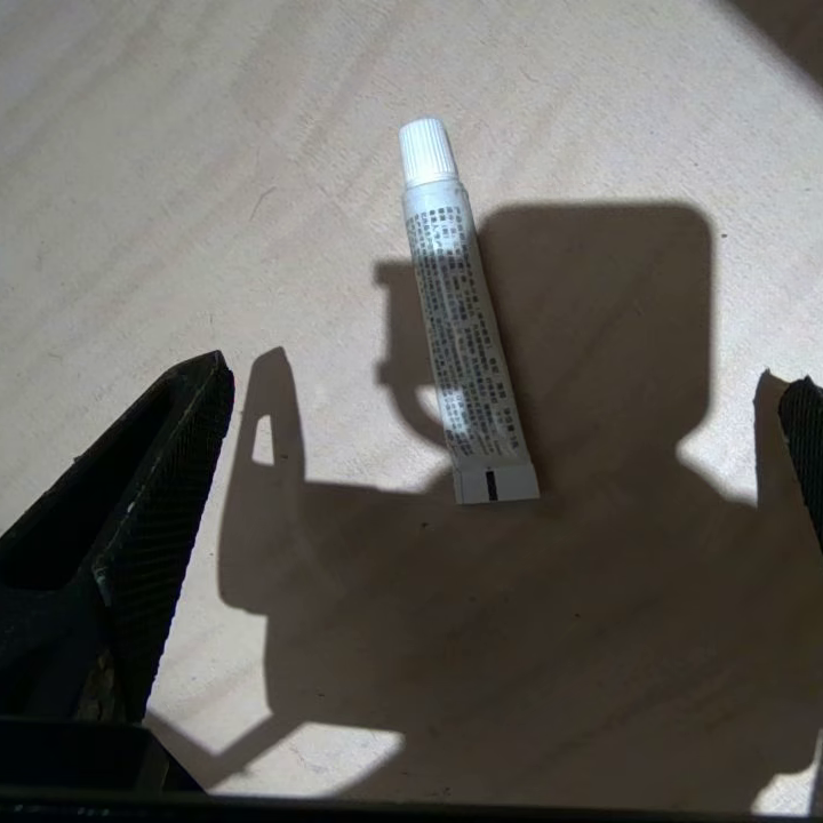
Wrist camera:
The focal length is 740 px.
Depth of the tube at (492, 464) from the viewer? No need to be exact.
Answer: roughly 15 cm
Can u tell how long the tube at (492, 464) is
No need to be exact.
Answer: roughly 8 cm
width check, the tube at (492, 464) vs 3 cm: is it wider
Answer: no
